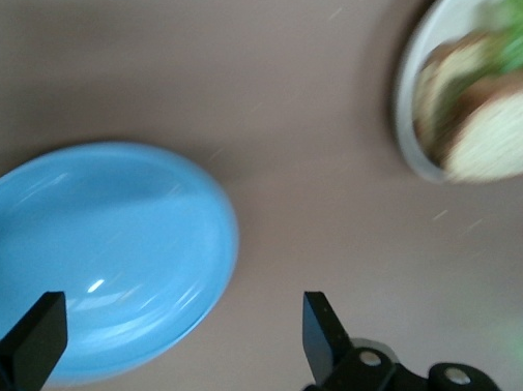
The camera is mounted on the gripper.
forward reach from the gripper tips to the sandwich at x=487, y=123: 18.6 cm.
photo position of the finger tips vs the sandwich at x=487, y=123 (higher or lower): Lower.
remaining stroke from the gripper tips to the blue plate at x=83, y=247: 12.9 cm.
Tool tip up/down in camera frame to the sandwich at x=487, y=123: Up.
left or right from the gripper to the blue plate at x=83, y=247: Left.
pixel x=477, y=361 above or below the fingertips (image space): Below.
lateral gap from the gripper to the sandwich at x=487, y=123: 24.8 cm to the right.
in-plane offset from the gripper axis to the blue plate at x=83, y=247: 8.4 cm to the left, 2.2 cm down.
